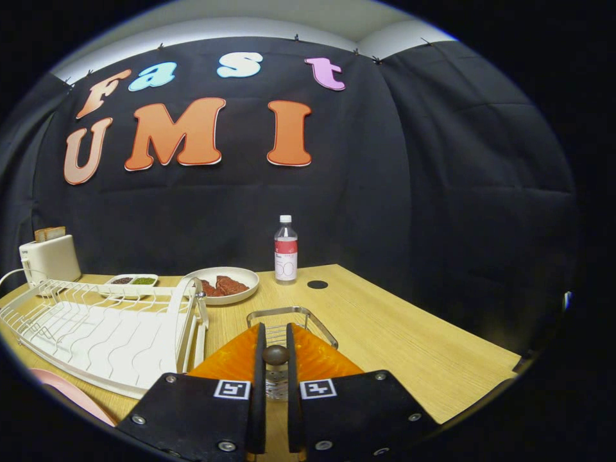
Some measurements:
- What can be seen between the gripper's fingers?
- A small, dark, round object
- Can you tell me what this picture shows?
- A fisheye view over a gripper shows a tabletop with a dish rack, a plate of food, a bottle and a wire basket, in front of a dark curtain with colourful letters on it.
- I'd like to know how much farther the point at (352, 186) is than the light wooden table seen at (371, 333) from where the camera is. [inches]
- ~17.7 inches
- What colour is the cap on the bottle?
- The bottle's cap is white.
